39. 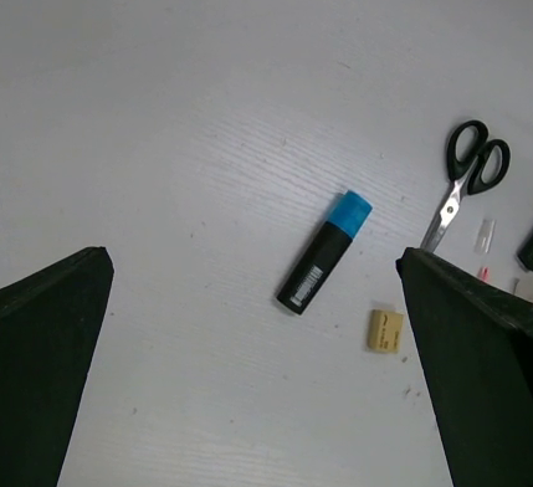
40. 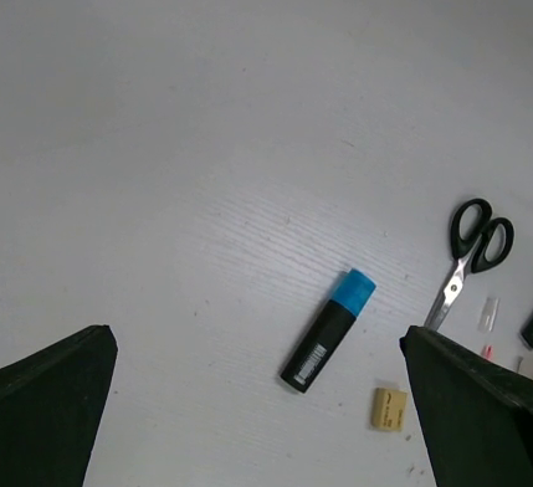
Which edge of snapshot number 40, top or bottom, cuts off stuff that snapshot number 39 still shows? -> Bottom.
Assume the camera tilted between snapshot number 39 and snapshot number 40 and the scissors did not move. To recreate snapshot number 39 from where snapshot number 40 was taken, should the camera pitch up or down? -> Down.
